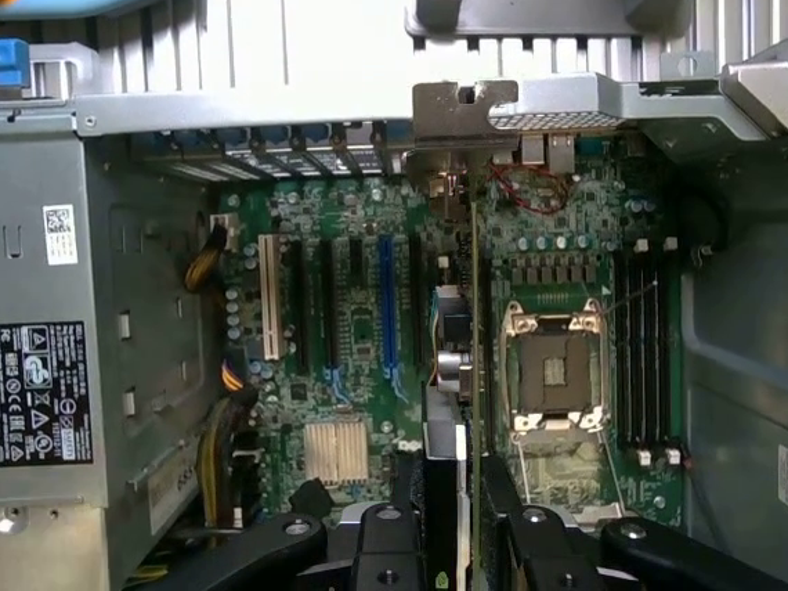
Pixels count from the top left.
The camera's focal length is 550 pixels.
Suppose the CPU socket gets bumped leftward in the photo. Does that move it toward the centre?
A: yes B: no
A
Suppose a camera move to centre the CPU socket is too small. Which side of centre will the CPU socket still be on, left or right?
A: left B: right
B
